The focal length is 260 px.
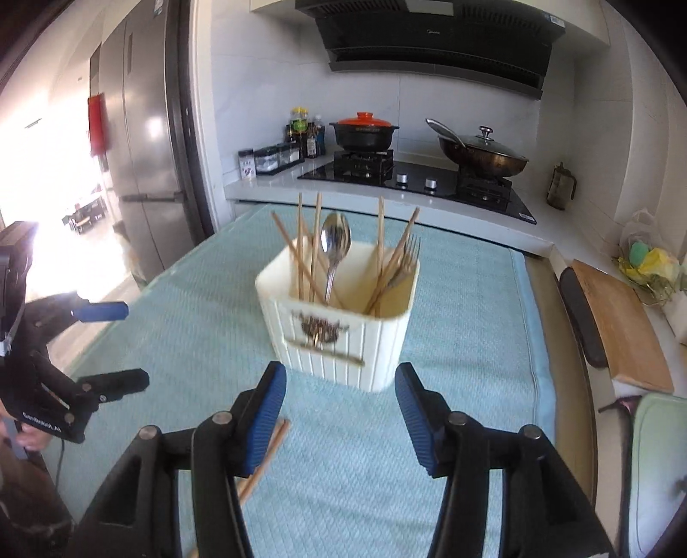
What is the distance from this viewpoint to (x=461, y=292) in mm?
444

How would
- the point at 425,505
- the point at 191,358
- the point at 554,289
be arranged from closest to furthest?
1. the point at 425,505
2. the point at 191,358
3. the point at 554,289

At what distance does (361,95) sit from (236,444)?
128.1cm

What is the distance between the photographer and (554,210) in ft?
2.327

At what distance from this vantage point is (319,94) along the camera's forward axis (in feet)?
3.185

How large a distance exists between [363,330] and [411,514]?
0.648 feet

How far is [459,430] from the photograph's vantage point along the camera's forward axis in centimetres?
6.8

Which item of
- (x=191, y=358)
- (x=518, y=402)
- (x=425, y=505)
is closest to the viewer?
(x=425, y=505)

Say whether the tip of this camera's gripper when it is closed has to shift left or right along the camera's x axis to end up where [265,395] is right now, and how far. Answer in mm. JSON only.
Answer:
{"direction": "left", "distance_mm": 28}

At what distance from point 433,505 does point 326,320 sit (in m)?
0.223

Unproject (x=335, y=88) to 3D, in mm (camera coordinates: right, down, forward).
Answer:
(-15, -957, 931)

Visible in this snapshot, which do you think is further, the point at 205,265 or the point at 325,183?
the point at 325,183

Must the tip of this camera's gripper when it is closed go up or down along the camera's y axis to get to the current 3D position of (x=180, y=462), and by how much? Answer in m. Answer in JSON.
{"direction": "down", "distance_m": 0.017}

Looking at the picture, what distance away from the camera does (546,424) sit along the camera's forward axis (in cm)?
23.6

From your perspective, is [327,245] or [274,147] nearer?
[327,245]

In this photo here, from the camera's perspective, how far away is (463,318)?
0.393 metres

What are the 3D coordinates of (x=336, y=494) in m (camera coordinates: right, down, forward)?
(-0.002, 0.198, 0.210)

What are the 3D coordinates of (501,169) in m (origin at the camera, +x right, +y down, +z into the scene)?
(0.489, -0.384, 0.615)

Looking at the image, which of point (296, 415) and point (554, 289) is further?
point (554, 289)

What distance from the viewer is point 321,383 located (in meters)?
0.318

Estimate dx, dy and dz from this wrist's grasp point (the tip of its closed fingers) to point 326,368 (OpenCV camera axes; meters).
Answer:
(-0.016, 0.046, 0.168)

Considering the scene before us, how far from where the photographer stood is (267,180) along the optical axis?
809 millimetres

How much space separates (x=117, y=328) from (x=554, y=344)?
31.58 inches

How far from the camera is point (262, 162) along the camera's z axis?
828mm

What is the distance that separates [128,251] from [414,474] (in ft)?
6.758

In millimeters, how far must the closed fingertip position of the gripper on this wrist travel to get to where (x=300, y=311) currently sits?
127

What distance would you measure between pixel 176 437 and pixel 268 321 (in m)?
0.219
